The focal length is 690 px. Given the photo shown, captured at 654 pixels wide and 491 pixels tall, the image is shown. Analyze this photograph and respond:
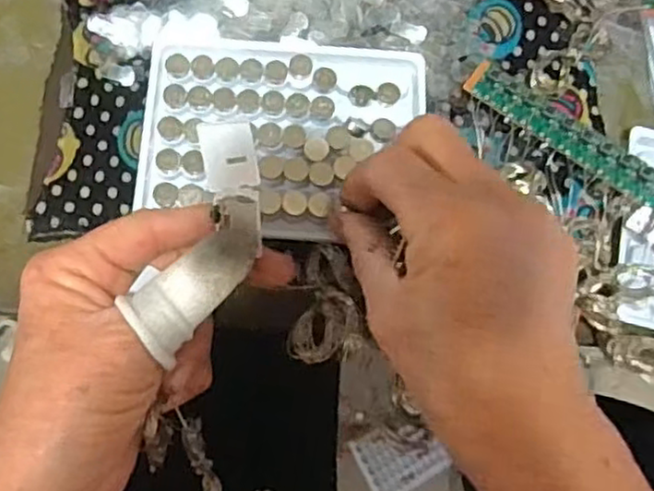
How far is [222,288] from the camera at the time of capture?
0.259m

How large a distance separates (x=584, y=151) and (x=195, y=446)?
0.731ft

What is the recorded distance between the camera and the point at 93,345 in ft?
0.773

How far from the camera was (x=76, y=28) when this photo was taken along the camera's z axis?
31.7 centimetres

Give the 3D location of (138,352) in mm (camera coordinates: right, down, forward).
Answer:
(-65, 36, 239)

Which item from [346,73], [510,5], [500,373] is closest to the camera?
[500,373]

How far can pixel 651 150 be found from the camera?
34.9 centimetres

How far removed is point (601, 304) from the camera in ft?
1.008

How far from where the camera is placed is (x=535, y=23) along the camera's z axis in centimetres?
35.6

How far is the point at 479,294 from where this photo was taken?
0.745 ft

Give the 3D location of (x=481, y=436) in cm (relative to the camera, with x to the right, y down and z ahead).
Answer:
(4.8, 5.9, 23.5)

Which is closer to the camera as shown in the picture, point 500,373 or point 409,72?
point 500,373

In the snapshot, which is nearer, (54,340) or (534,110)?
(54,340)

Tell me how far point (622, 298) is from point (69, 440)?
238mm

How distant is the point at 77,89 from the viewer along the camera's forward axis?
1.030 feet

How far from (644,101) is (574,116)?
4.4 cm

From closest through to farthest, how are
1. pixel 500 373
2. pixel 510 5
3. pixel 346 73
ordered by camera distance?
pixel 500 373
pixel 346 73
pixel 510 5

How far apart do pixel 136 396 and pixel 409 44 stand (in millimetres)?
212

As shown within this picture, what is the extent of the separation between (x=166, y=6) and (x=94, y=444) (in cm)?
20.7

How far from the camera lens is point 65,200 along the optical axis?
11.99 inches

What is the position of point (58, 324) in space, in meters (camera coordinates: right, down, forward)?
(-0.094, 0.027, 0.239)

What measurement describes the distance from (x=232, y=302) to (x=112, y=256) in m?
0.070
